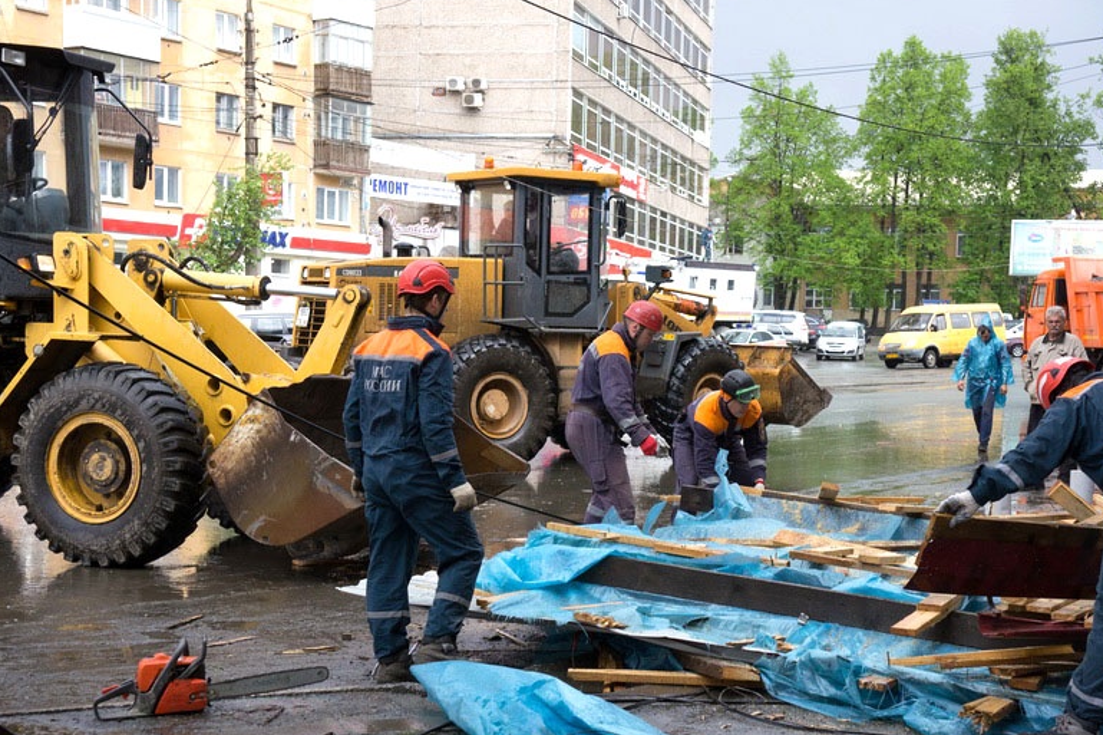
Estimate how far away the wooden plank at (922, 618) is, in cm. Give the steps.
Edge pixels: (890, 632), (962, 597)
Physical size ~ 32.8 cm
Apparent size = sqrt((962 - 890)**2 + (632 - 597)**2) = 80 px
Focal length ~ 1370 px
Distance from the camera = focal length * physical size / apparent size = 1370 * 32.8 / 80 = 561.7 cm
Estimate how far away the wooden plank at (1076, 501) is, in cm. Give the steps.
Edge pixels: (1050, 485), (1100, 519)
Physical size ~ 30.7 cm
Apparent size = sqrt((1100 - 1050)**2 + (519 - 485)**2) = 60 px
Distance from the camera = focal length * physical size / apparent size = 1370 * 30.7 / 60 = 701.0 cm
